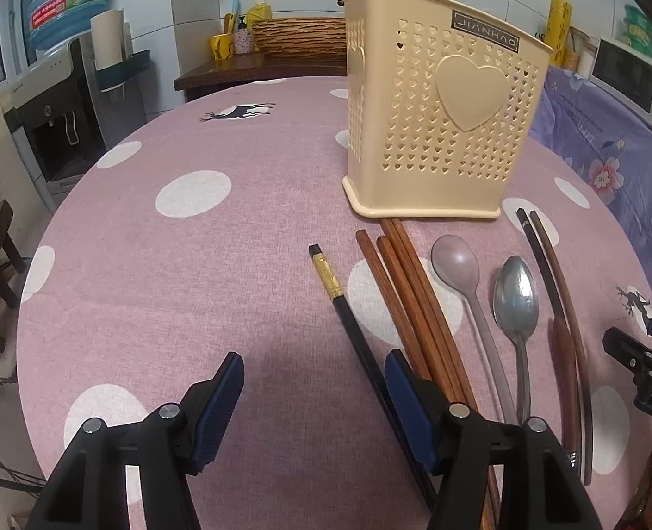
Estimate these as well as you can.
<question>What's the distance to the tabletop at (220, 258) from the camera position (millimetres)?</question>
<answer>about 175 millimetres</answer>
<question>What's the extra depth of pixel (466, 353) beyond pixel (159, 436) (millimetres)?</question>
<answer>about 83 millimetres</answer>
<question>When you look at this photo, can you tell me which of the two, pixel (267, 122) or pixel (248, 479), is positioned farther away from the camera that took it?</question>
<answer>pixel (267, 122)</answer>
<question>Tell me which of pixel (321, 457) and pixel (351, 347) is more distant from the lens.</question>
<answer>pixel (351, 347)</answer>
<question>How far away from the viewer does the holder at (442, 110) sit (millimetres)?</question>
<answer>about 144 millimetres</answer>
